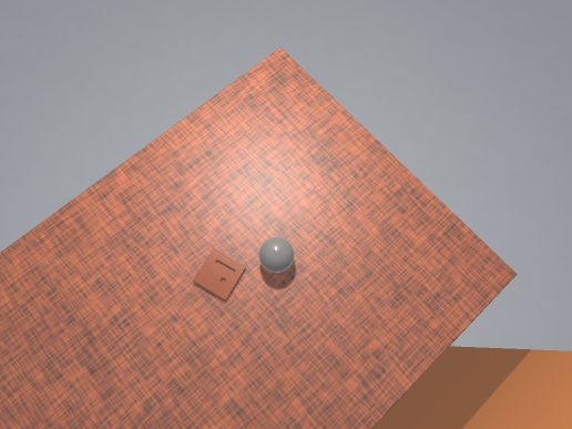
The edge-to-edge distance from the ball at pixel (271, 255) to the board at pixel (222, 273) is 3 centimetres.
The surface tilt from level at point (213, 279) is 0 deg.
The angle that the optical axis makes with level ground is 72 deg.
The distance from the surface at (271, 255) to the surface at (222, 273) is 9 centimetres.
